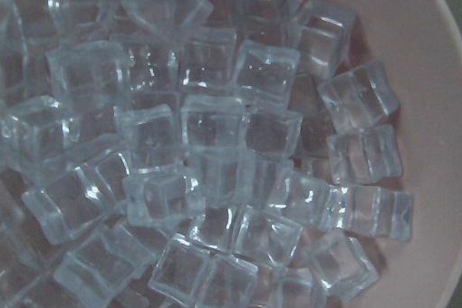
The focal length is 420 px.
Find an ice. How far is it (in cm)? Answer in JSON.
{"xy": [363, 156], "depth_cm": 19.4}
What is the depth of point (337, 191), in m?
0.19
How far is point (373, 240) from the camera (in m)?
0.19
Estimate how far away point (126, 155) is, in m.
0.18
